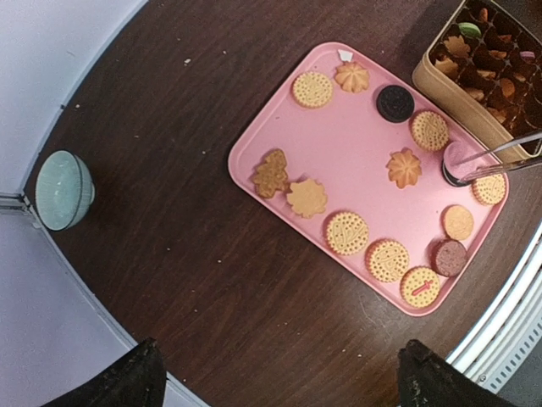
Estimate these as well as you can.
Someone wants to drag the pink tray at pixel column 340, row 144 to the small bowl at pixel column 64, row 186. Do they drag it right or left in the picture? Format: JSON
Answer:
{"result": "left"}
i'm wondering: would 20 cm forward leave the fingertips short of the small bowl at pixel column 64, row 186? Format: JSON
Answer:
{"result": true}
